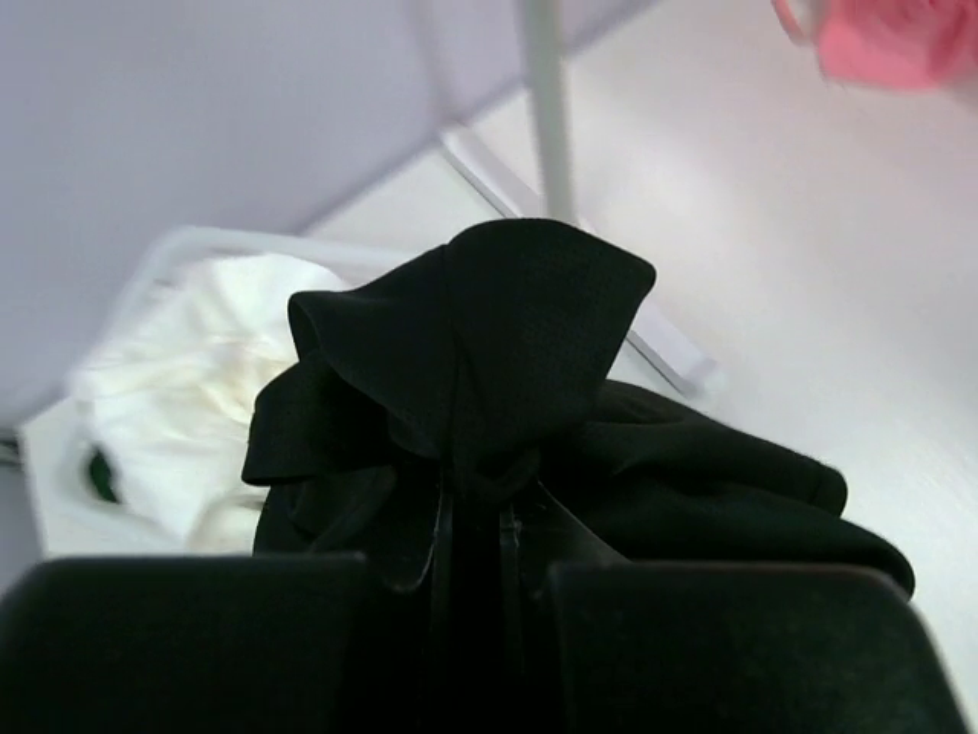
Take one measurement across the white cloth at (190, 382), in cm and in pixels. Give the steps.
Real span ≈ 21.9 cm
Edges: (142, 515), (237, 256)
Apparent span = √((237 - 142)² + (515 - 256)²) = 276 px
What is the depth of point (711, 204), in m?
0.537
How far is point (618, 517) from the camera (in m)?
0.119
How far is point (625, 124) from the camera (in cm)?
59.1
